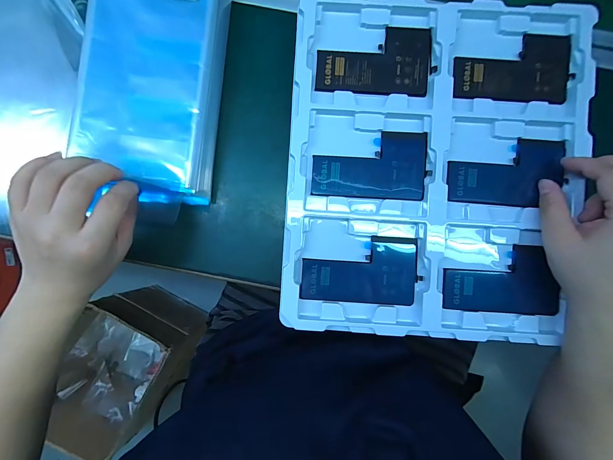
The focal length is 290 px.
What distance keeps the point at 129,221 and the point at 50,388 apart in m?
0.172

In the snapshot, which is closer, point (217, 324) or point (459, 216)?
point (459, 216)

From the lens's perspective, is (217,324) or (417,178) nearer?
(417,178)

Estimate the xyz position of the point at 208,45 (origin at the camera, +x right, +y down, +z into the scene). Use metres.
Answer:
(-0.095, -0.178, 0.285)

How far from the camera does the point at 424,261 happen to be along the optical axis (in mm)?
281

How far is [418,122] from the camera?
0.938ft

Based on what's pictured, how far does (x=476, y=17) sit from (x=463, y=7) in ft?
0.056

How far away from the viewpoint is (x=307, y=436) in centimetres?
19.4

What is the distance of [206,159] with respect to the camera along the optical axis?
0.303m

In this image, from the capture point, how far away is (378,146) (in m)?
0.287

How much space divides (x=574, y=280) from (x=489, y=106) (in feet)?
0.565

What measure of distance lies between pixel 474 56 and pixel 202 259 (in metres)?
0.344

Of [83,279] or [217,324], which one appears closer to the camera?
[83,279]

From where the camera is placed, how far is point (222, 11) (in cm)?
30.2

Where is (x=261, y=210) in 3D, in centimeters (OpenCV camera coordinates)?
(-4.9, -2.2, 31.9)

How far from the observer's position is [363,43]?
0.292 m

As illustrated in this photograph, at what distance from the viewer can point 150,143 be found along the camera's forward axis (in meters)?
0.282

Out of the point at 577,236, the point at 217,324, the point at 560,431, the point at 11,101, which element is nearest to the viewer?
the point at 577,236

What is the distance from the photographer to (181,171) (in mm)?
281

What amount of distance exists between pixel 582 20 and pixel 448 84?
142mm

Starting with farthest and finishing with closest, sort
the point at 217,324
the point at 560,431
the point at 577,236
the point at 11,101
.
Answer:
the point at 217,324, the point at 11,101, the point at 560,431, the point at 577,236

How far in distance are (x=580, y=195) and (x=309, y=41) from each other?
295mm

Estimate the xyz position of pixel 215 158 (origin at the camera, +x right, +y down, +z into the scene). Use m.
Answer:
(-0.098, -0.077, 0.319)
